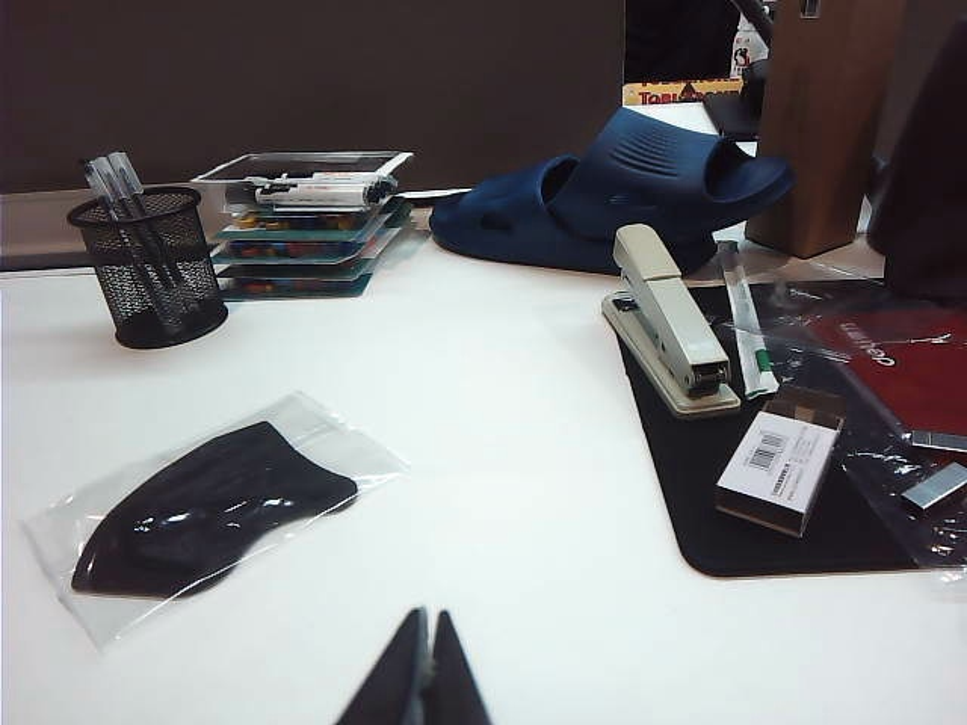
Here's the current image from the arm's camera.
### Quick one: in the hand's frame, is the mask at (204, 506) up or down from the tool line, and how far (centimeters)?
Down by 16.4 centimeters.

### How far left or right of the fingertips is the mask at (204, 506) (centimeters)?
Left by 14.0 centimeters.

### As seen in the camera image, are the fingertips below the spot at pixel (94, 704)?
No.

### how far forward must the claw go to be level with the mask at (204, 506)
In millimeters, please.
193 millimeters.

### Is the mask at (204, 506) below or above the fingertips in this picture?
Above.

